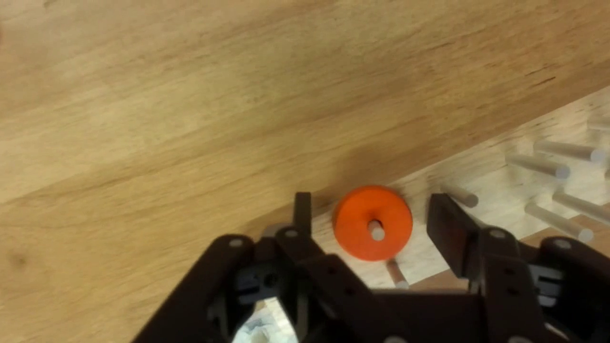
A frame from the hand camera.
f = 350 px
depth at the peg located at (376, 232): 15.4 cm
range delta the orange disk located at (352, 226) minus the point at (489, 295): 7.6 cm
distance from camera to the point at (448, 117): 17.6 cm
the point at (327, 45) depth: 17.0 cm
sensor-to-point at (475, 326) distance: 8.4 cm
